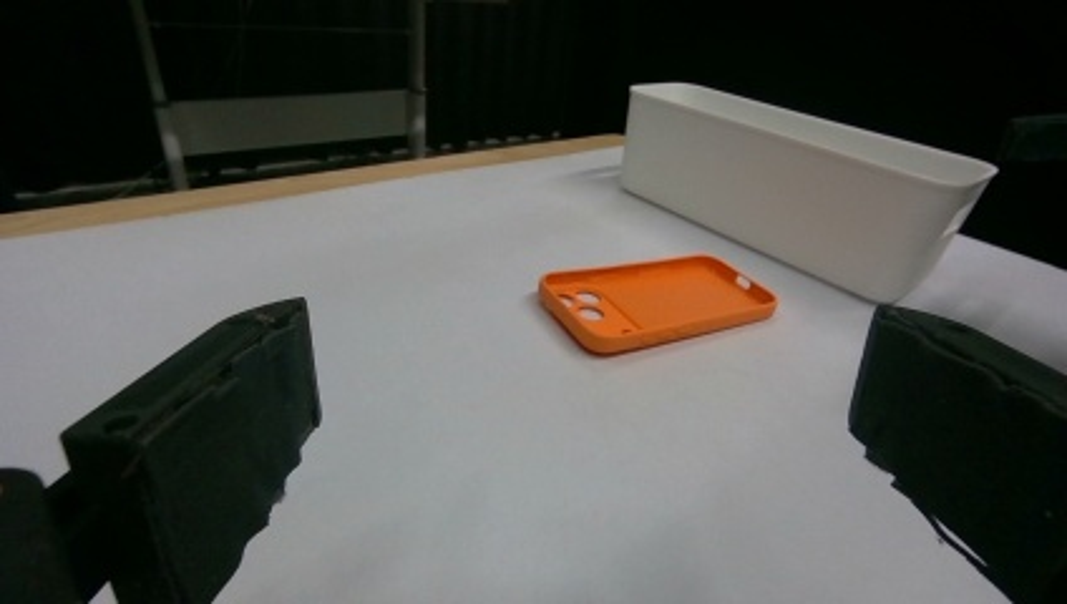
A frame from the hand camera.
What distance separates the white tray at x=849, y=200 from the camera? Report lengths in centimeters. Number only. 37.5
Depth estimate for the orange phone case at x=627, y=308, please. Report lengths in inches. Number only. 13.7
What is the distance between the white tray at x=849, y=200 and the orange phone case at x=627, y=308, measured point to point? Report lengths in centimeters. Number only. 17.7
